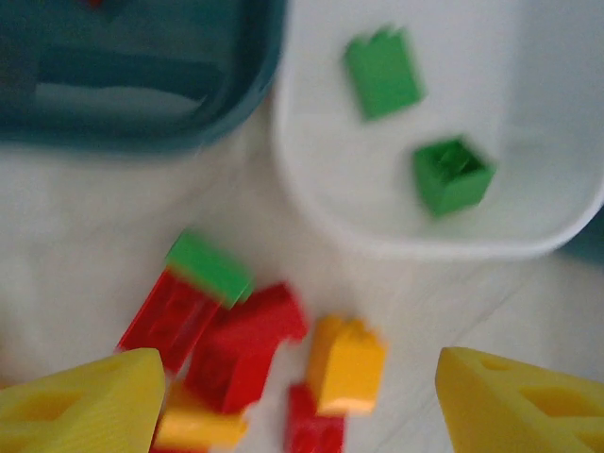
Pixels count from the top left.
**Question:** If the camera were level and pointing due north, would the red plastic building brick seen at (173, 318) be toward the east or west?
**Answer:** west

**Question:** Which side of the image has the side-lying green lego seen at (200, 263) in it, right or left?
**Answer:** left

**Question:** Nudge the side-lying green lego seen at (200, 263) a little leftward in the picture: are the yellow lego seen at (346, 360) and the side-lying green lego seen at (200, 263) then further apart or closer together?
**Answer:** further apart

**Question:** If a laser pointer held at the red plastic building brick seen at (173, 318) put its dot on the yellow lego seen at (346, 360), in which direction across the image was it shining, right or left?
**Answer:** right

